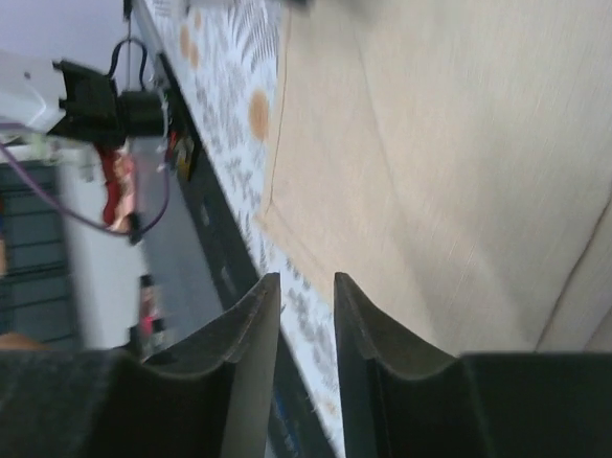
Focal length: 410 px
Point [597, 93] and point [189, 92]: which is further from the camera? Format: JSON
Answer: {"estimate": "point [189, 92]"}
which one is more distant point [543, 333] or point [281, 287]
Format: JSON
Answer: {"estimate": "point [281, 287]"}
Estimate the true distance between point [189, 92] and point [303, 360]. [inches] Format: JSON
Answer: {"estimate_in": 13.3}
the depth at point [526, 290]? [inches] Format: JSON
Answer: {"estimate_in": 6.1}
